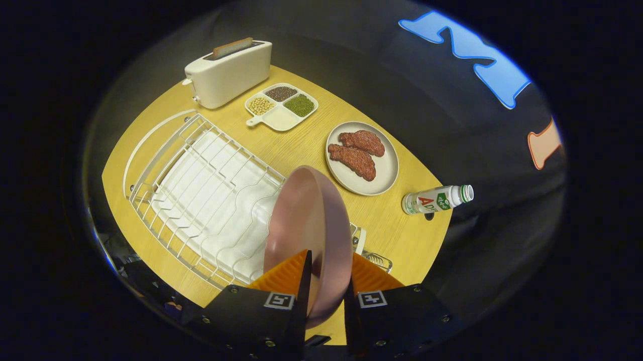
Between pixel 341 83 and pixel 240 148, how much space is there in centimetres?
38.0

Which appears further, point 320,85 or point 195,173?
point 320,85

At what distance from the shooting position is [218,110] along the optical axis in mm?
325

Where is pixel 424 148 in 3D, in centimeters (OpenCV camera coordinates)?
(32.7, -14.8, 46.9)

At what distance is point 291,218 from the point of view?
23.1cm

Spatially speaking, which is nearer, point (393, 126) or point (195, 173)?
point (195, 173)

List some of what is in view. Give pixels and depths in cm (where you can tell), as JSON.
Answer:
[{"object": "warm wood-grain table", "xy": [402, 235], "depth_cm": 38.5}, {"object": "pink plate", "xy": [306, 225]}, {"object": "small wire basket", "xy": [378, 260]}, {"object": "square white divided dish", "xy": [281, 106], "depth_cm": 36.5}, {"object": "dish rack", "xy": [201, 190], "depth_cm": 26.8}, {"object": "glossy cream toaster", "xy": [228, 75]}]

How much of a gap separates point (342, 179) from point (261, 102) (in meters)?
0.314

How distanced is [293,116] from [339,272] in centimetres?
39.5

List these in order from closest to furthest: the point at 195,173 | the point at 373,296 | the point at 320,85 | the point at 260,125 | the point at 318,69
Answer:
the point at 373,296 < the point at 195,173 < the point at 260,125 < the point at 318,69 < the point at 320,85

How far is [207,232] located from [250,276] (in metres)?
0.130

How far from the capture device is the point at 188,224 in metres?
0.238

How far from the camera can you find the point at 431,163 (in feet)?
1.626

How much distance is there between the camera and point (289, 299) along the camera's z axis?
2.46 inches

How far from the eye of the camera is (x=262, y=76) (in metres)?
0.351

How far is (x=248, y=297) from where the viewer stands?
0.194ft

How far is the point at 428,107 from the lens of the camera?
0.346 meters

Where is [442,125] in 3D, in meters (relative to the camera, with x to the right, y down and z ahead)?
(0.343, -0.209, 0.364)
